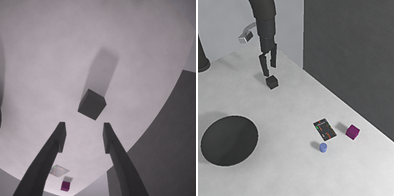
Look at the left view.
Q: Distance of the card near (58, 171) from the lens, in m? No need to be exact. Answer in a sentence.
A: The card near (58, 171) sits 0.31 m from the camera.
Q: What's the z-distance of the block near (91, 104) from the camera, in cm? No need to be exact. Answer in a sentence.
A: The estimated depth of the block near (91, 104) from the camera is 19 cm.
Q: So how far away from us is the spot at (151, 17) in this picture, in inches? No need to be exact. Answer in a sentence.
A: The spot at (151, 17) is at a depth of 7 in.
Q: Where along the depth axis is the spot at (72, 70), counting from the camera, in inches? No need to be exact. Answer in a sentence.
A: The spot at (72, 70) has a depth from the camera of 8 in.
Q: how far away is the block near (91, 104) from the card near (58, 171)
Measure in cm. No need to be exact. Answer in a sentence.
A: The distance from the card near (58, 171) to the block near (91, 104) is 31 cm.
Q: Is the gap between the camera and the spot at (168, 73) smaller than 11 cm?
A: No
